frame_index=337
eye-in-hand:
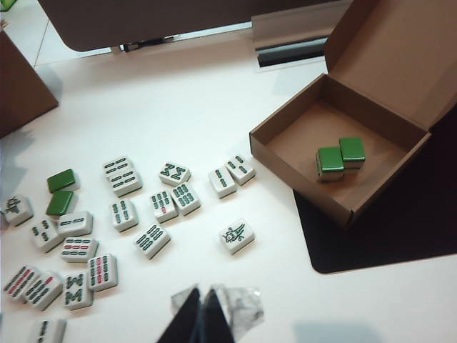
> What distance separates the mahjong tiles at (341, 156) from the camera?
49.4 cm
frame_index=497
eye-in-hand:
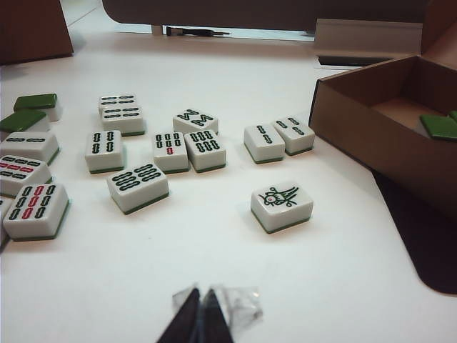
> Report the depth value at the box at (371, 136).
32.5 cm
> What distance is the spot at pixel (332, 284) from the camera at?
23.3 cm
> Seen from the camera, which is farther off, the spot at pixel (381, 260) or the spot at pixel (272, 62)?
The spot at pixel (272, 62)
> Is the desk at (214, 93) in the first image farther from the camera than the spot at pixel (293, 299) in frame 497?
Yep
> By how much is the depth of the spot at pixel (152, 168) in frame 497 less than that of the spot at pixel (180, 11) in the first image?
40.8 cm
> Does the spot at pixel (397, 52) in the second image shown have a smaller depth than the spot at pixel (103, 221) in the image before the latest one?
Nope
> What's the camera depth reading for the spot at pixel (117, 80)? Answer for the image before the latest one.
72.3 cm
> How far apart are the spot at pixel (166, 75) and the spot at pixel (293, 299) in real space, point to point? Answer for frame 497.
41.4 cm
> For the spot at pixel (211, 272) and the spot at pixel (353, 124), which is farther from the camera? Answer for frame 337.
The spot at pixel (353, 124)
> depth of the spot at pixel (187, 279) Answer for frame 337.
46.4 cm
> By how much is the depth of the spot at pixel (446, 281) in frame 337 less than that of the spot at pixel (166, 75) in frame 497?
9.4 cm
